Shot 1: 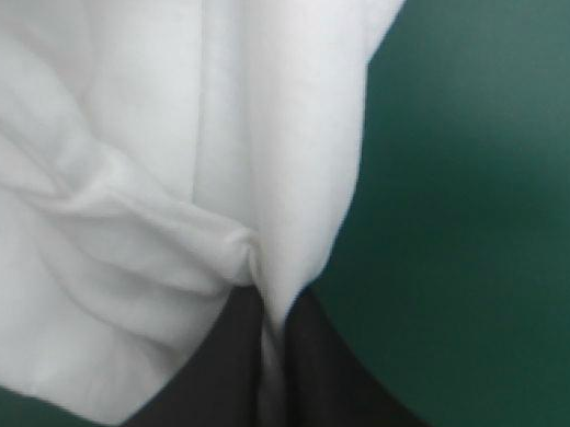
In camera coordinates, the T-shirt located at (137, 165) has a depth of 4.6 inches.
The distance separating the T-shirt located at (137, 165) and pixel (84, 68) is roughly 0.9 inches.
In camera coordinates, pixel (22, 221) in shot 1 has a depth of 5.0 inches.
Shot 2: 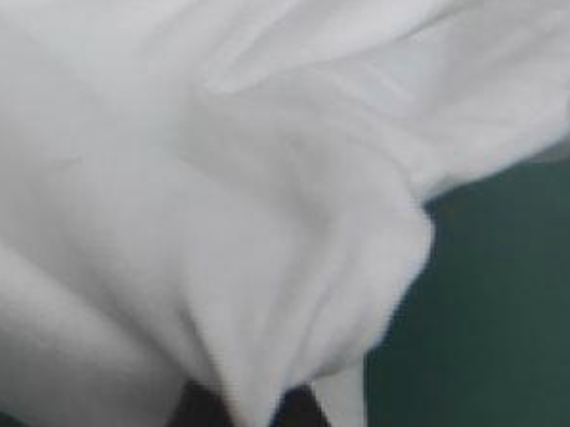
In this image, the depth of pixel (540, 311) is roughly 10.7 inches.
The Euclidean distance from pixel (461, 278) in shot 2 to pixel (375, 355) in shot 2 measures 1.3 inches.
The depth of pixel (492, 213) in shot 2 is 10.7 inches.
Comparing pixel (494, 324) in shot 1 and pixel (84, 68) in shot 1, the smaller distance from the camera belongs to pixel (84, 68) in shot 1.
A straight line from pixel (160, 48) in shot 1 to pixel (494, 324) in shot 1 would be 4.0 inches long.
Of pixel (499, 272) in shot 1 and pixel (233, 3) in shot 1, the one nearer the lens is pixel (233, 3) in shot 1.
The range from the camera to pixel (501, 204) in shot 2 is 10.7 inches.
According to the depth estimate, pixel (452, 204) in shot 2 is 10.7 inches from the camera.
